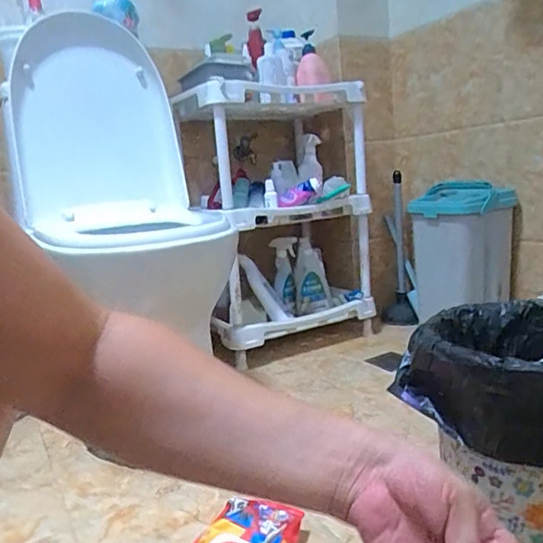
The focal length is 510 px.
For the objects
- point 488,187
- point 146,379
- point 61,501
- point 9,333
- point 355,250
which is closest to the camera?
point 9,333

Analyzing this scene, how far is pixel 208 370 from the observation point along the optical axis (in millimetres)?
376

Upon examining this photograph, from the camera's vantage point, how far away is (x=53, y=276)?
1.090 ft

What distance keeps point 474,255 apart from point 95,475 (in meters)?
1.02

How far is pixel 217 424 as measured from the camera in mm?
354

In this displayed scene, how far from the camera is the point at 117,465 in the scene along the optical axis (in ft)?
2.93

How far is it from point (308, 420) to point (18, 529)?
2.014ft

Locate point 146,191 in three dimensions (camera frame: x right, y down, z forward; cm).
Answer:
(-28.3, -18.1, 115.5)

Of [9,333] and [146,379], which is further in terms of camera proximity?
[146,379]

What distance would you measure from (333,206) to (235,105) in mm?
367

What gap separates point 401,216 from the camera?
1.50 meters

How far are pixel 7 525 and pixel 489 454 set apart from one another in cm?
67.8

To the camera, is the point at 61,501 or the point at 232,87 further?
the point at 232,87

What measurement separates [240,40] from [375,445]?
3.868ft

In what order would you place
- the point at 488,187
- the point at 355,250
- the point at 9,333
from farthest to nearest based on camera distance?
1. the point at 355,250
2. the point at 488,187
3. the point at 9,333

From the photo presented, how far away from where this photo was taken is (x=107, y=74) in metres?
1.14

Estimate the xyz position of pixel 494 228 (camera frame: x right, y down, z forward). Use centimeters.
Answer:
(54.8, -10.6, 126.5)

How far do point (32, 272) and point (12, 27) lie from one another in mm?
966

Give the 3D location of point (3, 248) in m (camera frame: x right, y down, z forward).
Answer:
(-0.159, -0.013, 0.303)

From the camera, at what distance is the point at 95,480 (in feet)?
2.81

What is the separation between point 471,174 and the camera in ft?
4.61

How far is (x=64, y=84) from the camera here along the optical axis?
3.729 ft

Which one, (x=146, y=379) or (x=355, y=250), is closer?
(x=146, y=379)
